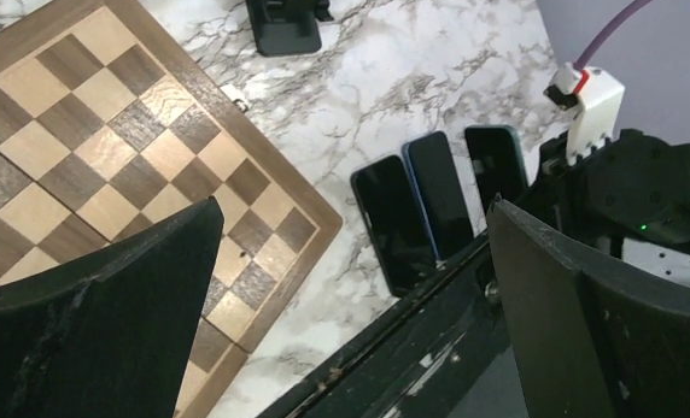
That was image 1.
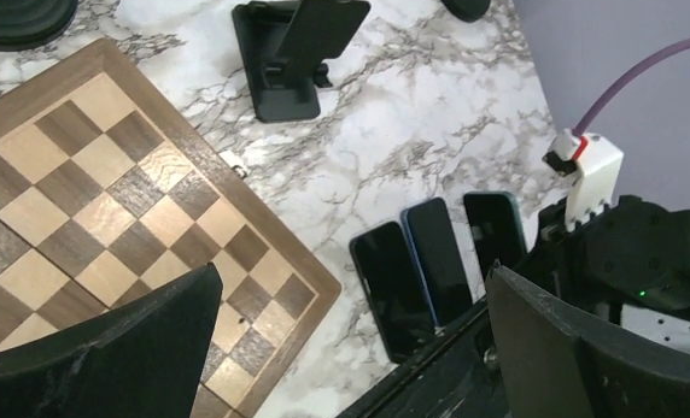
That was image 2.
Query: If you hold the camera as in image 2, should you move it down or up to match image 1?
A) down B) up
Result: A
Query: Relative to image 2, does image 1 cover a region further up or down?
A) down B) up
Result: A
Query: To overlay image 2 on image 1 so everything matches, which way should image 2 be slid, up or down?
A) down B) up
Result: B
